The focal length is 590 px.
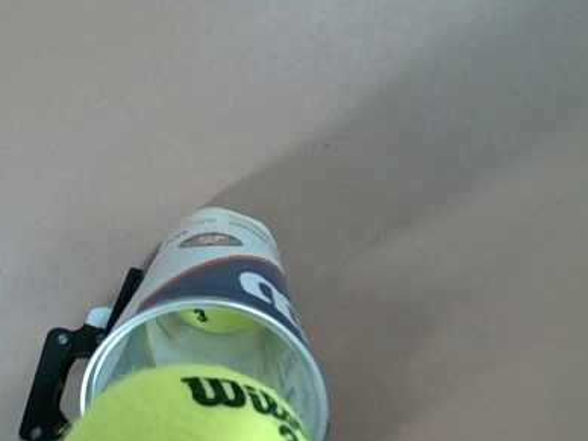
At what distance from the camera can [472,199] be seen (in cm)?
38.4

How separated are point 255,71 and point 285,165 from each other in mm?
58

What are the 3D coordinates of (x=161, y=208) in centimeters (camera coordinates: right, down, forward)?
(-8.3, -0.7, 36.4)

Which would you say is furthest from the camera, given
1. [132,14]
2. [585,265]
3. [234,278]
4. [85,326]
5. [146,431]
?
[585,265]

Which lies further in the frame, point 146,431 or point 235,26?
point 235,26

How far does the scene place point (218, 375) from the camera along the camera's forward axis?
0.471 feet

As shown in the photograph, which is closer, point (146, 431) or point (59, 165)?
point (146, 431)

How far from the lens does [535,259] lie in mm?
395

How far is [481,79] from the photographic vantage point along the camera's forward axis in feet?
1.224

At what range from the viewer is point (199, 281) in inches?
7.55

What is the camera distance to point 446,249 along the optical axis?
388mm

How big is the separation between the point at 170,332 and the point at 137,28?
0.668 ft

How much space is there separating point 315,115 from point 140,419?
266mm

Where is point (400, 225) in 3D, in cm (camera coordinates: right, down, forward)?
(6.7, 0.4, 38.2)

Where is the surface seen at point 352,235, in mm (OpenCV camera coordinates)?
(36, 10, 380)

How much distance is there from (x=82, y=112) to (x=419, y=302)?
0.244 meters

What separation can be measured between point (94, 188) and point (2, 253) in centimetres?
7.4

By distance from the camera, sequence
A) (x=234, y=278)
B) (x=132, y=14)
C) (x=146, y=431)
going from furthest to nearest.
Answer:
(x=132, y=14) > (x=234, y=278) > (x=146, y=431)

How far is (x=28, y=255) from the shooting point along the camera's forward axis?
35.9 centimetres

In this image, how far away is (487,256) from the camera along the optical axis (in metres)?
0.391

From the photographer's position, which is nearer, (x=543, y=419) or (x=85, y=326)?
(x=85, y=326)

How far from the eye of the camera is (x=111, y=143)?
0.354 m

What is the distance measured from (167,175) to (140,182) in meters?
0.018
